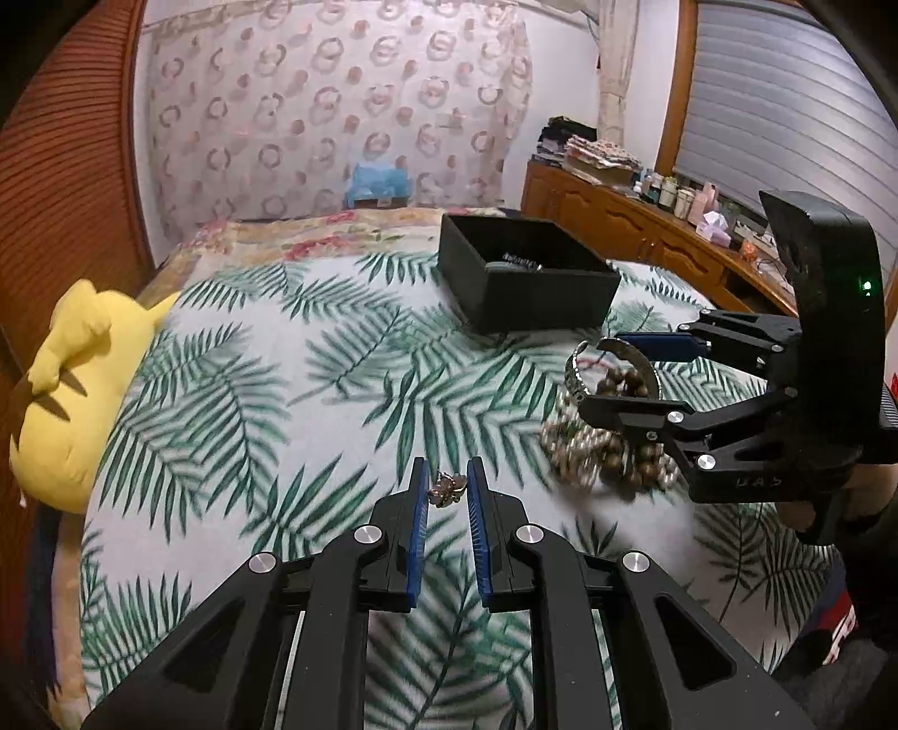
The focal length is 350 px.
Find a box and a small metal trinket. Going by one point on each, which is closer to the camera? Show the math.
Box: at (572, 292), depth ≈ 25.4 cm
Small metal trinket: at (447, 490), depth ≈ 12.0 cm
Comparison: 12.0 < 25.4
Closer: small metal trinket
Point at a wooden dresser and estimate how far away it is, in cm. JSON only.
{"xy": [624, 229], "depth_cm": 136.9}
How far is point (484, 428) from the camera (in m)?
0.201
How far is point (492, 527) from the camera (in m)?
0.077
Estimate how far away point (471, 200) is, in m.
1.999
